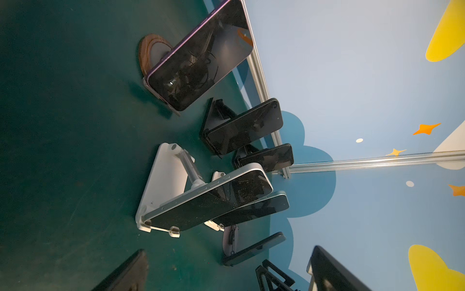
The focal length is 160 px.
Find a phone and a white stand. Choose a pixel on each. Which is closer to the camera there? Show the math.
Phone: at (243, 186), depth: about 17.2 cm
White stand: at (165, 186), depth: about 22.5 cm
Comparison: 17.2 < 22.5
Closer: phone
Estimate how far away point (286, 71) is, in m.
0.488
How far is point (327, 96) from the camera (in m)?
0.533
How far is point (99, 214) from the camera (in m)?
0.160
